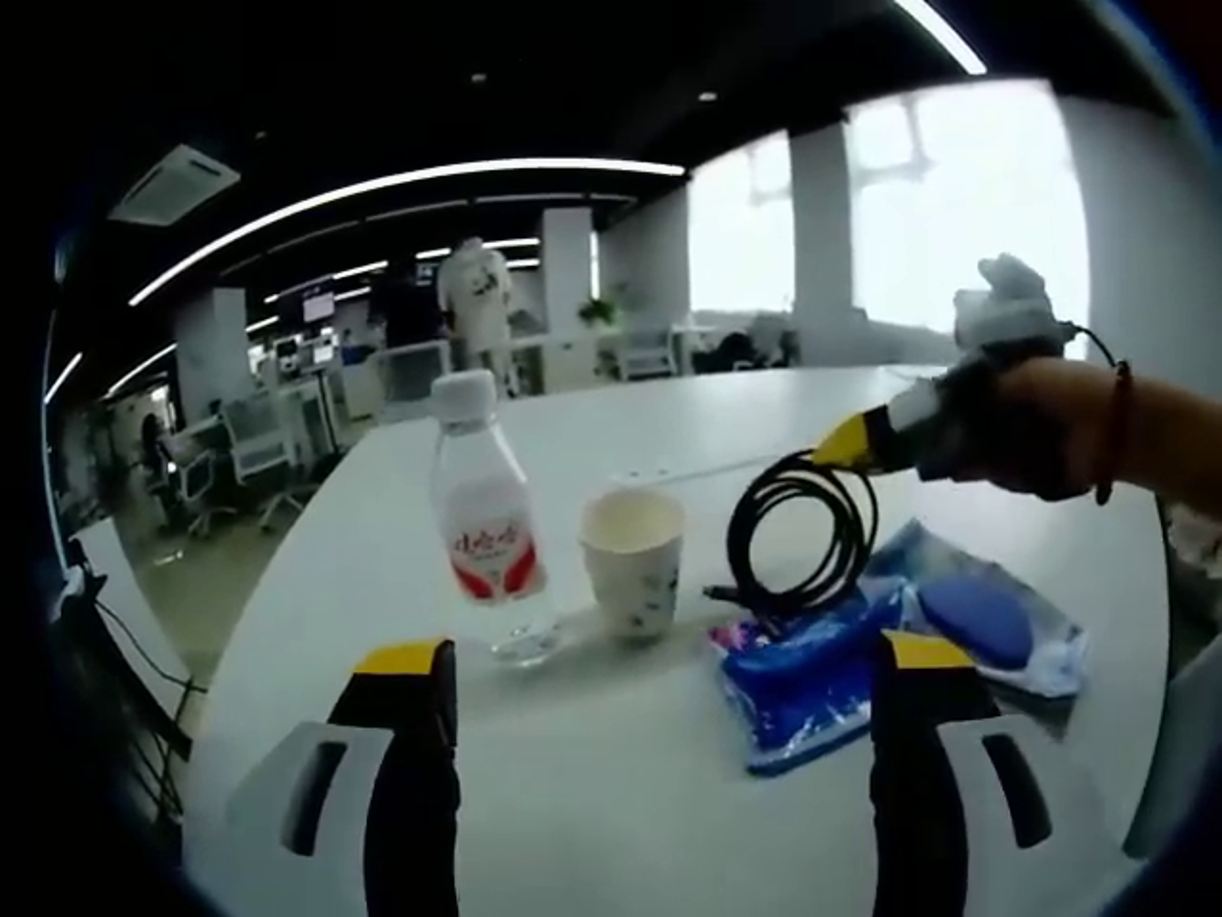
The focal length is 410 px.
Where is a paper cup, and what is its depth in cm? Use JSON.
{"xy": [632, 556], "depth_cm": 21.0}
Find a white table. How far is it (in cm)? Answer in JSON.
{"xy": [632, 765], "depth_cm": 16.6}
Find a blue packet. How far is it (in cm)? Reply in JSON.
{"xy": [860, 644], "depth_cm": 20.5}
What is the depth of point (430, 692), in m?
0.068
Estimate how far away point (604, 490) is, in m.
0.469
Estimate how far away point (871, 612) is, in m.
0.212
